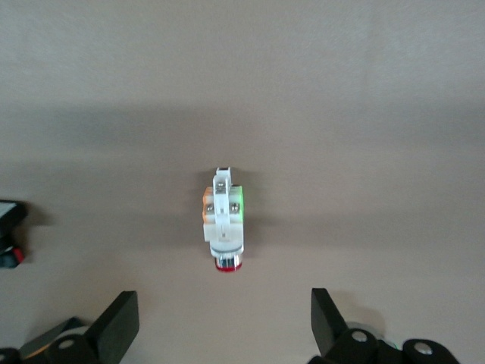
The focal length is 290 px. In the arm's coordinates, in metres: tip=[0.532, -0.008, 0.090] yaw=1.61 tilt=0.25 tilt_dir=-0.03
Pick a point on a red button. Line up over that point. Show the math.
Red button: pixel (225, 218)
Going straight down, the gripper lands at: (232, 236)
Offset right in the picture ≈ -0.004 m
Offset up in the picture ≈ 0.016 m
Picture right, in the arm's axes = (cos(yaw), sin(yaw)) = (cos(1.61), sin(1.61)) = (-0.039, 0.999)
Picture up, in the arm's axes = (-sin(yaw), cos(yaw)) = (-0.999, -0.039)
Move = offset right * picture right + offset up * picture up = -0.004 * (-0.039, 0.999) + 0.016 * (-0.999, -0.039) = (-0.016, -0.005) m
Goal = tip + move = (0.532, -0.008) + (-0.016, -0.005) = (0.516, -0.013) m
Distance to move = sqrt((-0.016)^2 + (-0.005)^2) = 0.017 m
Lined up to begin with (within 0.02 m)? 0.017 < 0.02, so yes
